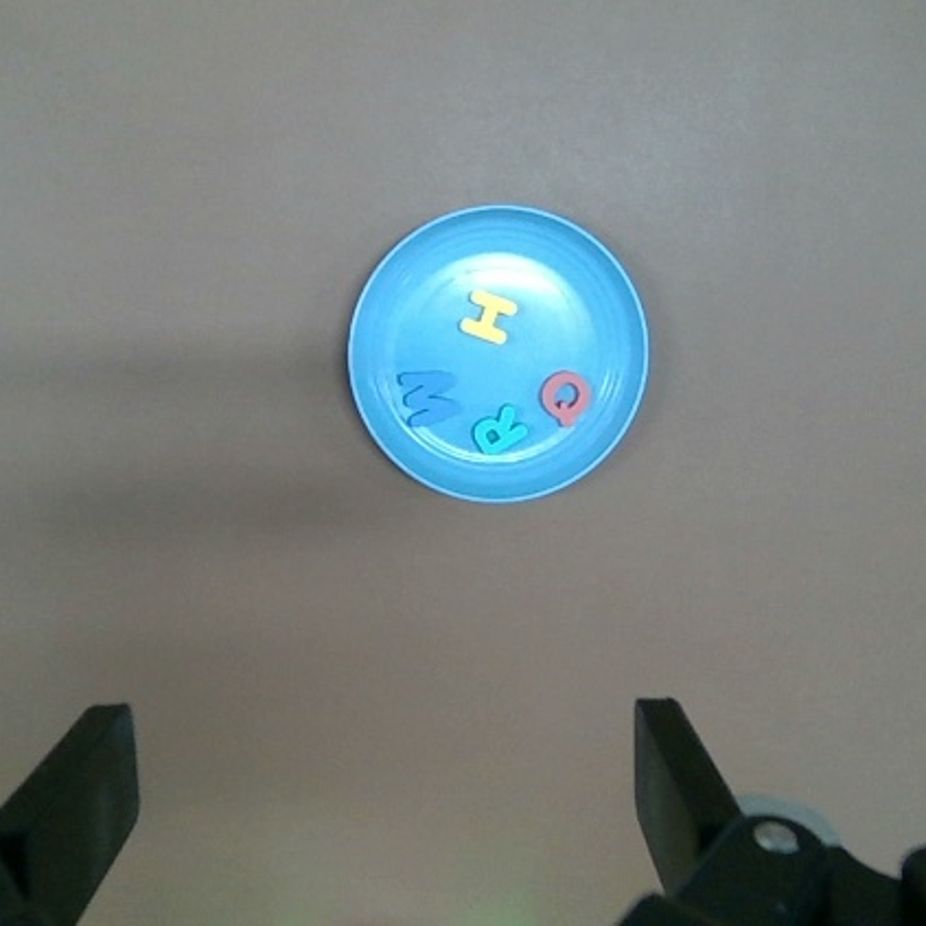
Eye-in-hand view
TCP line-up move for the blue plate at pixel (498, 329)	Right: 5.2 centimetres, up: 6.2 centimetres
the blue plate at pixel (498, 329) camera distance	57.2 centimetres
